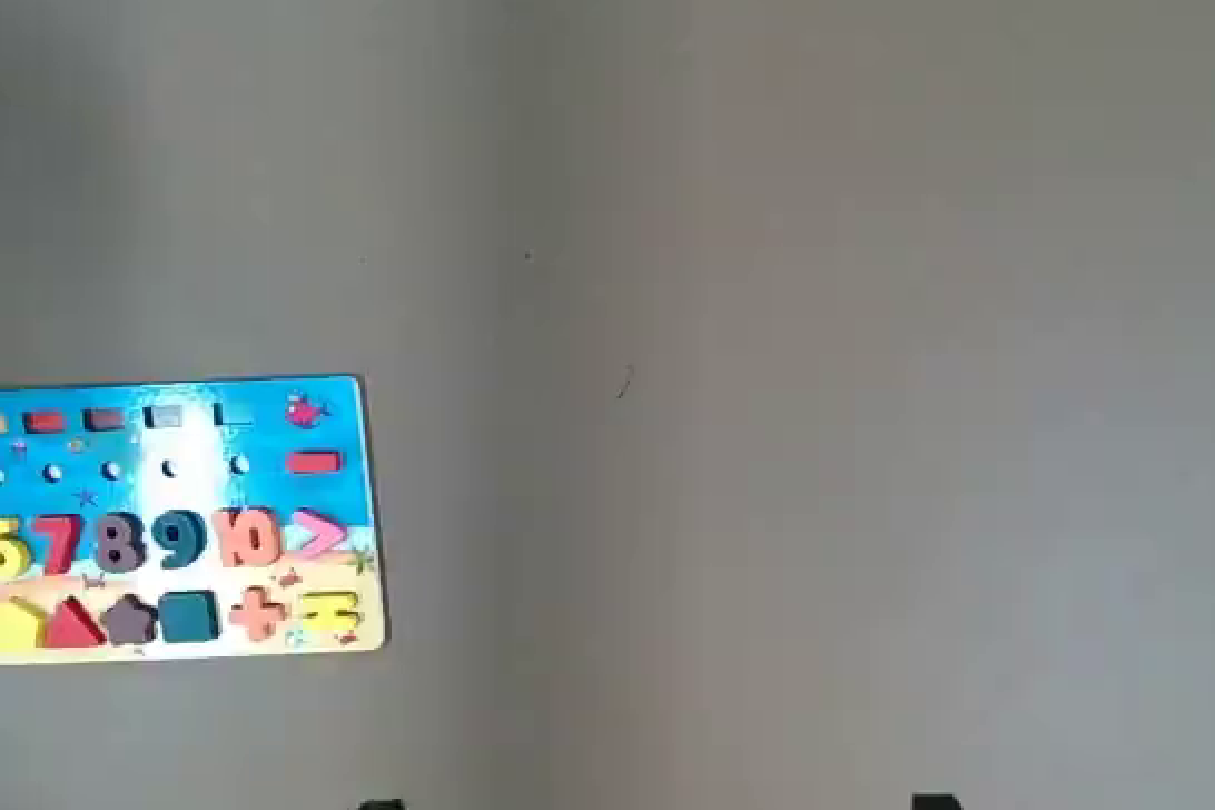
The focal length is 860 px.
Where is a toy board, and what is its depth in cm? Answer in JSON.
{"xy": [185, 519], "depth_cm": 55.0}
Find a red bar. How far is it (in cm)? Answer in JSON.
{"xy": [299, 461], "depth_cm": 54.7}
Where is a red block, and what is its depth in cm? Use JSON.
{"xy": [72, 628], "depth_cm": 56.3}
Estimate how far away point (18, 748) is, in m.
0.581
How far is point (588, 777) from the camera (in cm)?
58.0
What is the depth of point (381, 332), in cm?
53.7
